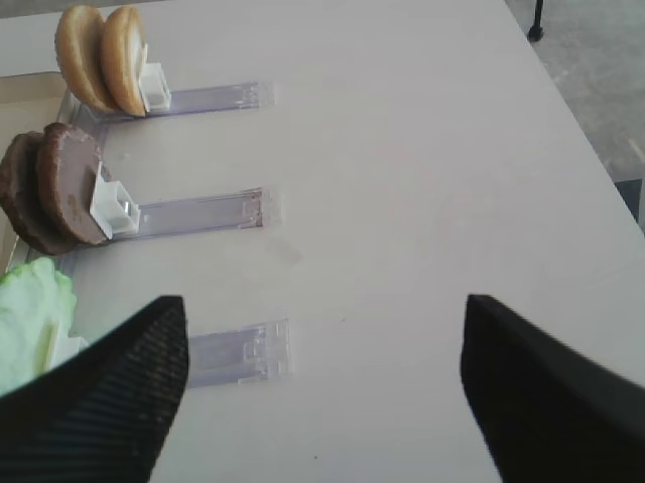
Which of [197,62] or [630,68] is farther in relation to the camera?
[630,68]

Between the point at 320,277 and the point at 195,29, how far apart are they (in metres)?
0.37

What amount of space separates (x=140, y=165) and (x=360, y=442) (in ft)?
1.00

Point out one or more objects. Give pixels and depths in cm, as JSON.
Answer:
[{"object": "patties", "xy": [50, 192], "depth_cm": 32.0}]

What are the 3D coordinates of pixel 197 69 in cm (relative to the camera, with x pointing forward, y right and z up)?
(52.7, -13.7, 16.6)

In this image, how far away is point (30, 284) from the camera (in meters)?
0.28

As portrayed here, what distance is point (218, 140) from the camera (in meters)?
0.46

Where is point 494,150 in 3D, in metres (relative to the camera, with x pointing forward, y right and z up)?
(0.434, 0.148, 0.066)

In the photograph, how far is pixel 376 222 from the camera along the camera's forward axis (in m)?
0.39

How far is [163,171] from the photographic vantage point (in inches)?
17.37

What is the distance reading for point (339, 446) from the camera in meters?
0.29

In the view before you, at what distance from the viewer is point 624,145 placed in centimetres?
136.3

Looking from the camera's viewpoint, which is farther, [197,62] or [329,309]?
[197,62]

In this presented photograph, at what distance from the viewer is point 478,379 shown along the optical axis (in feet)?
0.36

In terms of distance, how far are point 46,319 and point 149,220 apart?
5.20 inches

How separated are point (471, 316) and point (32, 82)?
0.53m

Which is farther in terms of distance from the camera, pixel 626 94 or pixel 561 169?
pixel 626 94

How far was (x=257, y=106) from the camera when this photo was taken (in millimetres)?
488
